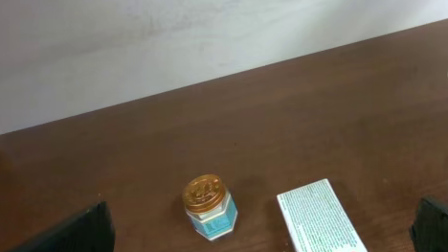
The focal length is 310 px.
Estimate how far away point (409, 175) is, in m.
0.31
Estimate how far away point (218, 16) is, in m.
0.57
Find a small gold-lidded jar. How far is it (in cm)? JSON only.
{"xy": [206, 196], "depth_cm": 27.9}
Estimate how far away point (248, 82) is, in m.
0.58
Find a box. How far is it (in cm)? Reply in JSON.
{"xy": [329, 248], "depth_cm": 22.8}
